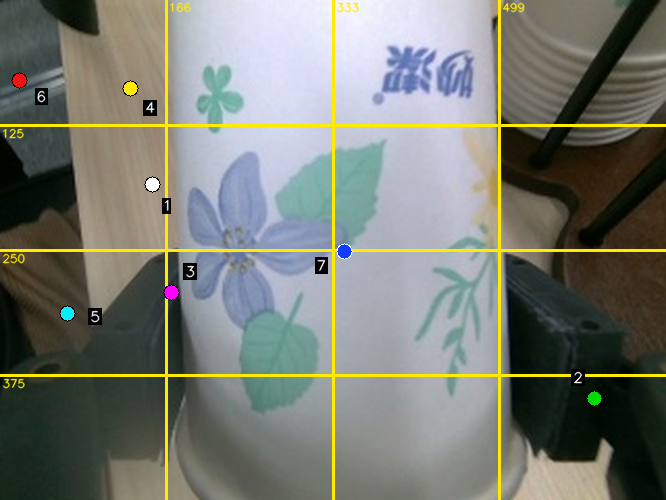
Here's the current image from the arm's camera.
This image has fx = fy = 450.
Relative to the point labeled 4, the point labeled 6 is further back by 93.6 centimeters.
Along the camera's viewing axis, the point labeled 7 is 5.2 centimeters out.
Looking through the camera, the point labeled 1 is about 21.6 centimeters away.
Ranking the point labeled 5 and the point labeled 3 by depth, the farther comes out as the point labeled 5.
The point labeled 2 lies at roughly 6.6 centimeters from the camera.
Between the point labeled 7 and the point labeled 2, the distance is 4.3 centimeters.
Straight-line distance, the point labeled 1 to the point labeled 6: 131.8 centimeters.
